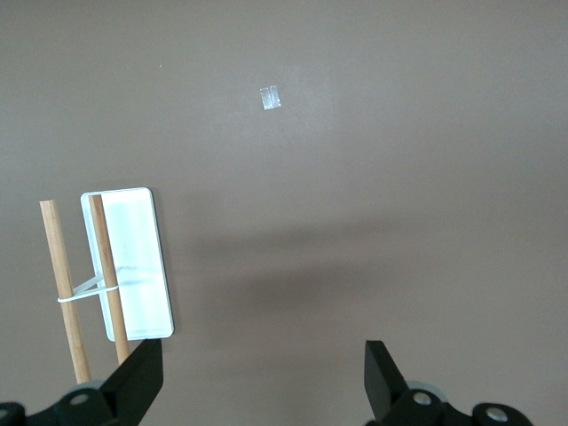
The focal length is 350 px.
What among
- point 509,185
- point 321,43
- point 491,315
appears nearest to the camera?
point 321,43

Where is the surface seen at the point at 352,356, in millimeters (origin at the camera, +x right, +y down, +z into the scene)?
(108, 228, 559)

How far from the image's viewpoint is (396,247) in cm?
52.7

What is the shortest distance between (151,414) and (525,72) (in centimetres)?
79.1

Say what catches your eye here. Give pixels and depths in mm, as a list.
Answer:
- white tray (134, 265): 531 mm

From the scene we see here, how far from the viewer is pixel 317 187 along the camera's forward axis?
0.512 m

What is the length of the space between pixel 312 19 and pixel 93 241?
461mm

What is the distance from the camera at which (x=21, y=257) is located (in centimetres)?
53.7

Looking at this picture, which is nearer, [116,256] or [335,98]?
[335,98]

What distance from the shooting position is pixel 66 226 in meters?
0.527

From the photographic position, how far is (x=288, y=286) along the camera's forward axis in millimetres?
540

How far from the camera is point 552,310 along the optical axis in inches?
21.33

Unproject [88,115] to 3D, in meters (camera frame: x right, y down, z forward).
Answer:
(-0.290, -0.148, 0.498)

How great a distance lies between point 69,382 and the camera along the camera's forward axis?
57.3cm

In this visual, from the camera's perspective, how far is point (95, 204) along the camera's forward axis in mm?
420

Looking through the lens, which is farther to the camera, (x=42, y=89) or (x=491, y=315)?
(x=491, y=315)

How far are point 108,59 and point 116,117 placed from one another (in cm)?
8.1

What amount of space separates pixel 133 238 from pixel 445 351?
0.527 meters
